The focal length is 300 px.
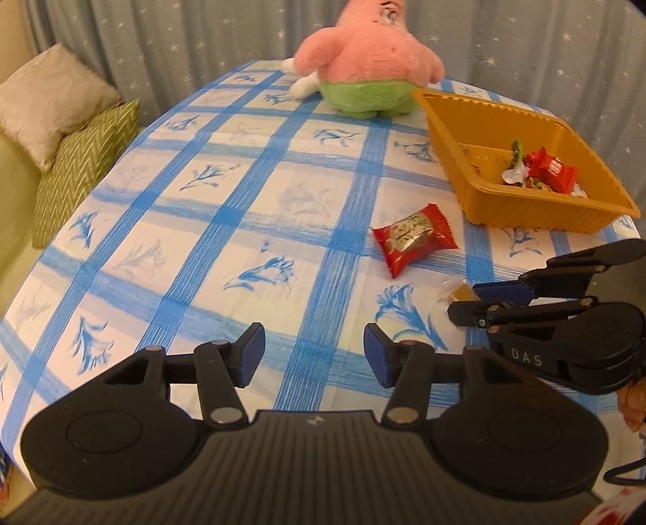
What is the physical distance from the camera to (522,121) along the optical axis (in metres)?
0.327

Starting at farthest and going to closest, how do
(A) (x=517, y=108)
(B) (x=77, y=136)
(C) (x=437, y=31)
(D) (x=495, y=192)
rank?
(B) (x=77, y=136) → (C) (x=437, y=31) → (A) (x=517, y=108) → (D) (x=495, y=192)

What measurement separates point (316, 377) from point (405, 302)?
0.291ft

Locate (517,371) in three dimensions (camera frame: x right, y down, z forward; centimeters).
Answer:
(5.9, 3.4, 6.9)

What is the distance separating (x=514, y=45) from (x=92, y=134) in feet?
3.756

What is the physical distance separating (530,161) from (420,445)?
16.33 inches

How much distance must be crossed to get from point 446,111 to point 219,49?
68.2cm

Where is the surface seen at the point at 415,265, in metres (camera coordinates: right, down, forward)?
(0.084, 0.008, 0.243)

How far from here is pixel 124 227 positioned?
0.908ft

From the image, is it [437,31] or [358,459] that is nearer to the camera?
[358,459]

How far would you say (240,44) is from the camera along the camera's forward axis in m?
0.650

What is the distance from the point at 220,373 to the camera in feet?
0.257

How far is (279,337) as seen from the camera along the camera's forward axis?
206 mm

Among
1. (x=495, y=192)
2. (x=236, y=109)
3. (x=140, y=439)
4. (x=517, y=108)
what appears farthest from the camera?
(x=236, y=109)

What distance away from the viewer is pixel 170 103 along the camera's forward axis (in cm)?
85.9

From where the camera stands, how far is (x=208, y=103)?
0.459 metres

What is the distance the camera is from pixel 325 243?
25.9 cm

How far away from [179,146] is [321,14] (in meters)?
0.503

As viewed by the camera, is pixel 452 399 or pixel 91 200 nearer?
pixel 452 399

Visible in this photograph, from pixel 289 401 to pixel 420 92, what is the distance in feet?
1.201

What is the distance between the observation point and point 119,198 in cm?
30.8

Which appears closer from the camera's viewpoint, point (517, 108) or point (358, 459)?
point (358, 459)

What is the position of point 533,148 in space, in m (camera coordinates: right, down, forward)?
(0.333, -0.163, 0.349)
